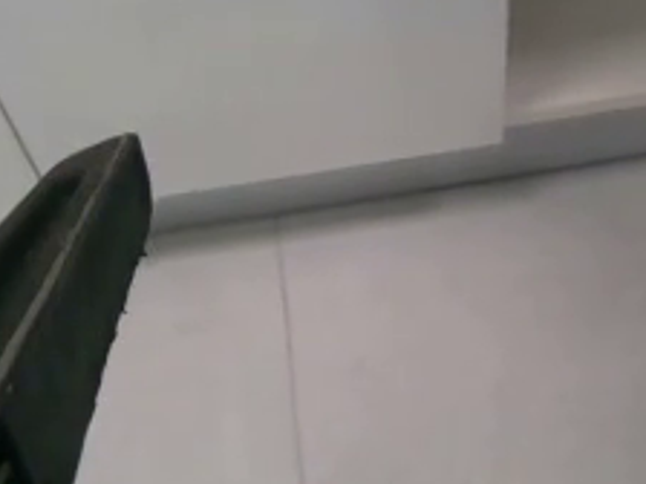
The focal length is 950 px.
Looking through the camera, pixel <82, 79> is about 0.73 m away.
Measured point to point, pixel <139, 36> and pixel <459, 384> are 0.39 m apart.
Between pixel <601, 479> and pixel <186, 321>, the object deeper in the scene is pixel <186, 321>.
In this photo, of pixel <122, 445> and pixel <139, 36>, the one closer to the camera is pixel <139, 36>.
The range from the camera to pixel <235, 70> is 0.74 m.
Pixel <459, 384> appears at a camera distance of 0.82 m.
